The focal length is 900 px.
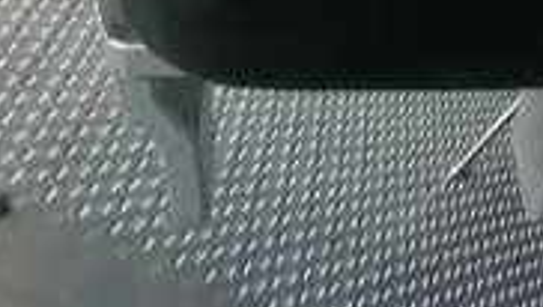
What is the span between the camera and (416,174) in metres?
0.718

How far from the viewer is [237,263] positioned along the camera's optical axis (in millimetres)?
534

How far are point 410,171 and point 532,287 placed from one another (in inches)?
5.08

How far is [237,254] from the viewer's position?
540 mm

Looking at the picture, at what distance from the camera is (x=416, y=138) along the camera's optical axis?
29.84 inches

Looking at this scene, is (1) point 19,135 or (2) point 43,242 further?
(1) point 19,135

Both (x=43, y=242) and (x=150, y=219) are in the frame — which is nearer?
(x=43, y=242)

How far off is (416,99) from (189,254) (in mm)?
353

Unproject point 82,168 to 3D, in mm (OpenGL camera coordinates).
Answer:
(-108, -9, -522)

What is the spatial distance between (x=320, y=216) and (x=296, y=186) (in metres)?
0.027

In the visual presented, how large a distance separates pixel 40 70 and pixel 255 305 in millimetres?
198

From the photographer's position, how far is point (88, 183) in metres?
0.516

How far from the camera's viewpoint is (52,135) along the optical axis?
52.9 cm

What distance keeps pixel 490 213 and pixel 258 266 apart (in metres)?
0.271

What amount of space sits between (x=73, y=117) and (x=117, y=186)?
5.5 cm

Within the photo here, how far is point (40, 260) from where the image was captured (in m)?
0.459

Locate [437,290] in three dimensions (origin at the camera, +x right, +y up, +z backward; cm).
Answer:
(11.4, -9.5, -62.2)

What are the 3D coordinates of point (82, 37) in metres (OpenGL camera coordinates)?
(-0.127, 0.078, -0.612)

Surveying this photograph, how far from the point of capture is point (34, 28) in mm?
591

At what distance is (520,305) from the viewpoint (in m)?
0.662
